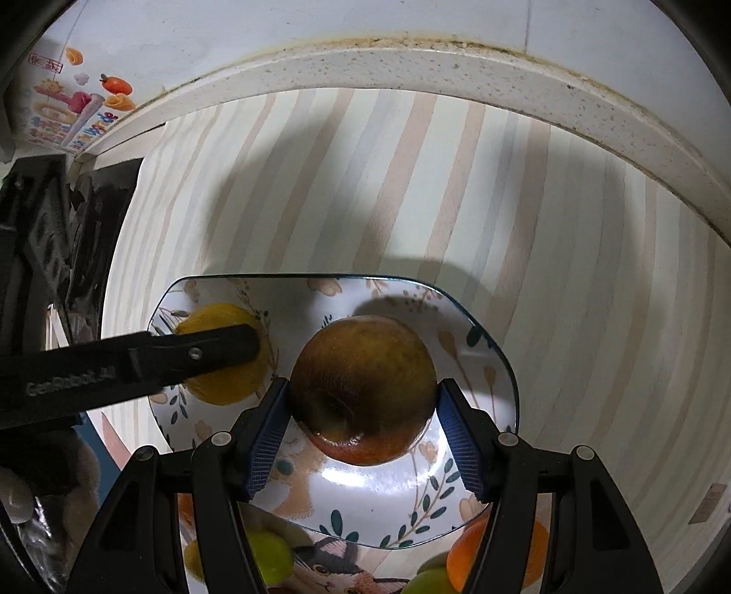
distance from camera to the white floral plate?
about 13.8 cm
